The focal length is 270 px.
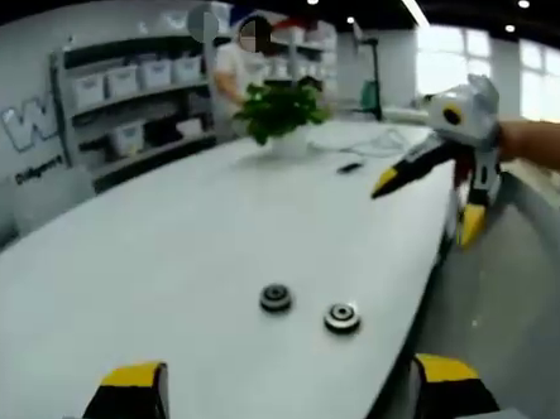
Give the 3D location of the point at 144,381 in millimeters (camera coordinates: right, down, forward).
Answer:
(-52, 63, 77)

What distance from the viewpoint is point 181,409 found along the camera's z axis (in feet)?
0.677

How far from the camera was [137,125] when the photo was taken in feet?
6.922

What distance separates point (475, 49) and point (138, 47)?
4.906 m

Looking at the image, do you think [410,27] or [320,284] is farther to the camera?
[410,27]

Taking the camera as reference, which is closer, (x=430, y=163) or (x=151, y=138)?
(x=430, y=163)

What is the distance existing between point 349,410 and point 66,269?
636 mm

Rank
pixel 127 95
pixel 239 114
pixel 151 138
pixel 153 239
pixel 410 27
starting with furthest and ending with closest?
pixel 410 27 > pixel 151 138 > pixel 127 95 > pixel 239 114 > pixel 153 239

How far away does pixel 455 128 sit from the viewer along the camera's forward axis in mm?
245

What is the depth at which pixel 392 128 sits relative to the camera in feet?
5.161

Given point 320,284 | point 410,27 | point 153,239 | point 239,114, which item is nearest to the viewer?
point 320,284

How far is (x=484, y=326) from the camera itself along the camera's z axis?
219 mm

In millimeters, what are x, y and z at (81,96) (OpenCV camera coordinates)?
(-1539, -939, 1546)

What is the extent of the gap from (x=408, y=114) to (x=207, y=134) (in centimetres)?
222.7

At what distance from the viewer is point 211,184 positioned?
84.4cm

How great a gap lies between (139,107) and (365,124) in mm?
2168

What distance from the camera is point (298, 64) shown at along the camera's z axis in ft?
11.343

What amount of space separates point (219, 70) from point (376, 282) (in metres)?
1.715

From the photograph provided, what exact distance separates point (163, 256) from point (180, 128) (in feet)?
7.630

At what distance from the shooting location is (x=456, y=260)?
1.097 ft

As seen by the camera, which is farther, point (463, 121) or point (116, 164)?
point (116, 164)

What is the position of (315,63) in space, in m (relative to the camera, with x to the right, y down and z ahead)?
(0.536, -2.307, 3.756)

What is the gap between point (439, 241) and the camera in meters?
0.430
